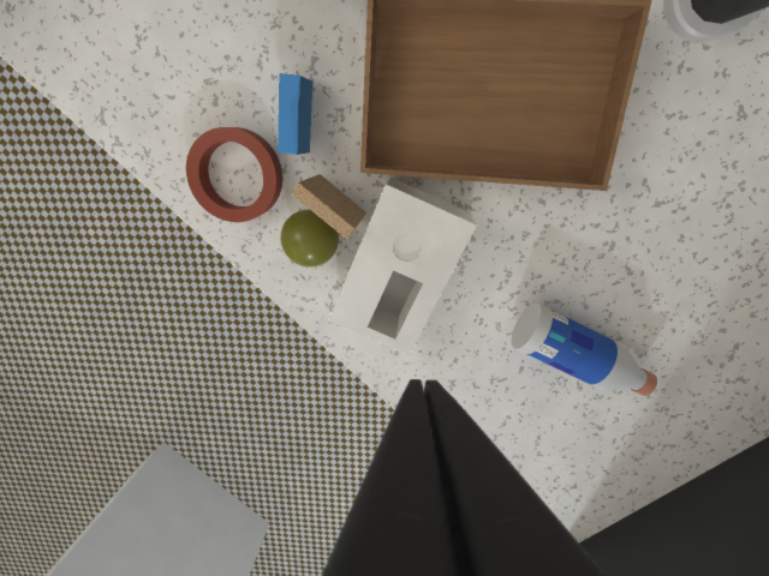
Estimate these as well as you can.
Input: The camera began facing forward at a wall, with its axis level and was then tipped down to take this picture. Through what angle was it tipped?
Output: 70 degrees
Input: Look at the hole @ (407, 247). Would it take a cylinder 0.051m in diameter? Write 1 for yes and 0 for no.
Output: 0
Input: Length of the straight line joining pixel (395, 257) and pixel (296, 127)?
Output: 0.167m
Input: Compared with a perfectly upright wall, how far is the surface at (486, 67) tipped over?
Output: 90 degrees
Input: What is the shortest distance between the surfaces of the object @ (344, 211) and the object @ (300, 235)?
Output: 0.011m
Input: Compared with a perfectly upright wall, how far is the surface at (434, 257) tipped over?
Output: 90 degrees
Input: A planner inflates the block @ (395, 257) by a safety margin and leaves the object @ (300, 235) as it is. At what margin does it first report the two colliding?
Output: 0.024m
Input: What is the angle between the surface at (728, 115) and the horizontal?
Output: 0 degrees
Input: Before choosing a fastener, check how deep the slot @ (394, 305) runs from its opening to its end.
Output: 0.067m
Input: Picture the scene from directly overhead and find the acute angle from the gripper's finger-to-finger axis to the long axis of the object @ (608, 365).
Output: 24 degrees
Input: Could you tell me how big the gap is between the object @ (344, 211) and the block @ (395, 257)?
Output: 0.010m
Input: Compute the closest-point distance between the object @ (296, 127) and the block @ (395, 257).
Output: 0.097m
